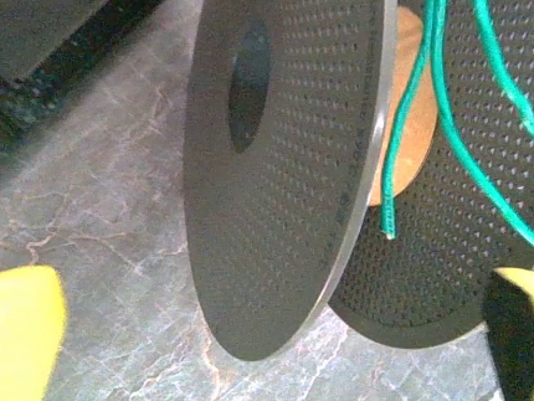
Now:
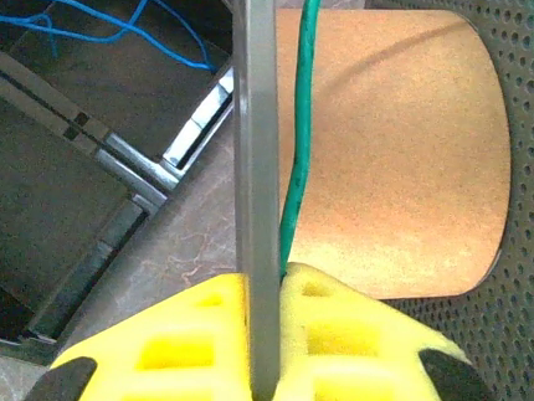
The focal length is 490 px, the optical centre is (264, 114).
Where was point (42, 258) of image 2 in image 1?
out of view
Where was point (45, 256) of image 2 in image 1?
out of view
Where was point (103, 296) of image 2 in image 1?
out of view
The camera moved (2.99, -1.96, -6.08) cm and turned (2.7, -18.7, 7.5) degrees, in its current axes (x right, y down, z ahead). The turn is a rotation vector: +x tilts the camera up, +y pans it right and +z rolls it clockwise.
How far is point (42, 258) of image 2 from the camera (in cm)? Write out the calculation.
Same point in image 1: out of view, so can't triangulate
Depth ≈ 32.1 cm
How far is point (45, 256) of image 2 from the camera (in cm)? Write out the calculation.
Same point in image 1: out of view, so can't triangulate
Depth ≈ 32.2 cm
